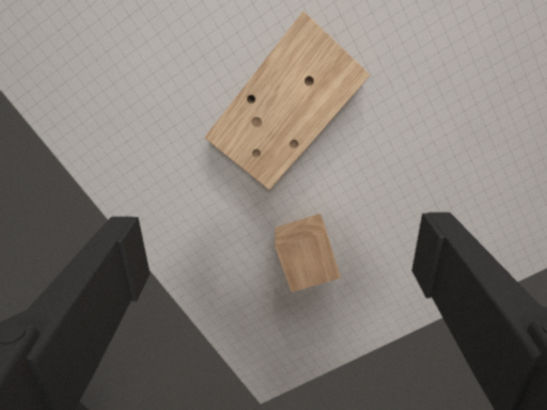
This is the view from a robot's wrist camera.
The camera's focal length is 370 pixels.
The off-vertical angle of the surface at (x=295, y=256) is 90°.
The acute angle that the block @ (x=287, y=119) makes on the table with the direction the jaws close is 49°.
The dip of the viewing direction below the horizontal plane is 70°.
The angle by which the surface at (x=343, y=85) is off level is 0°.
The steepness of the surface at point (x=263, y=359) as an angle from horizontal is 0°.
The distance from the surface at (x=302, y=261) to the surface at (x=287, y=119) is 5 inches.
